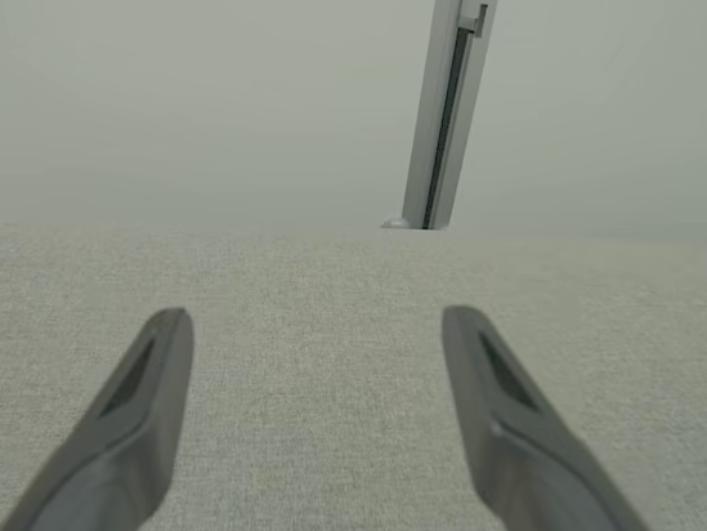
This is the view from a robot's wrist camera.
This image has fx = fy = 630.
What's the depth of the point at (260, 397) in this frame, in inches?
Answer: about 11.0in
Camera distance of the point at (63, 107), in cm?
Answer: about 70.4cm
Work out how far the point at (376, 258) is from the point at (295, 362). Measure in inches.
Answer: about 5.5in
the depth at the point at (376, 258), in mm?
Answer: about 427mm
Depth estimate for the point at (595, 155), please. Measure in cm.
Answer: about 79.0cm
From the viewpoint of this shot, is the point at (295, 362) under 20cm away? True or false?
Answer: false
